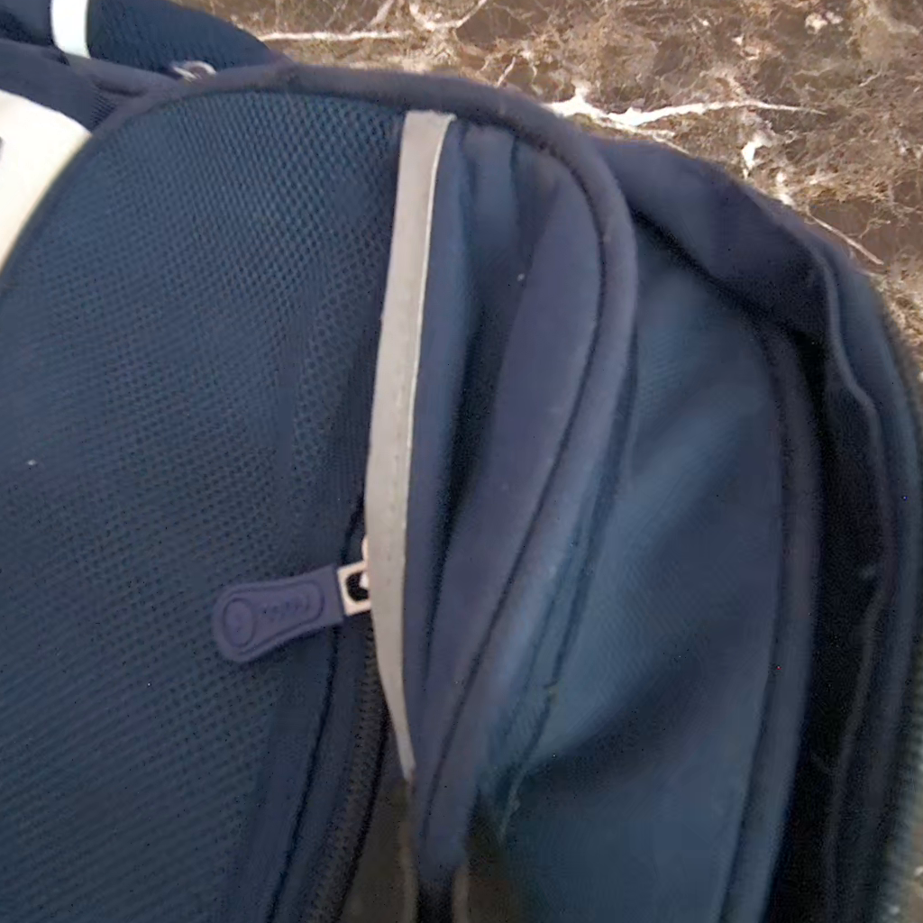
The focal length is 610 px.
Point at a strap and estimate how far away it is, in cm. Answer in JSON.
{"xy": [424, 127], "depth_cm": 11.4}
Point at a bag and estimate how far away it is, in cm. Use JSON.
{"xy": [207, 428], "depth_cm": 12.3}
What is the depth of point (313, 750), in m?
0.108
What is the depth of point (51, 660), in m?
0.121
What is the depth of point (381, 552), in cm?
9.2
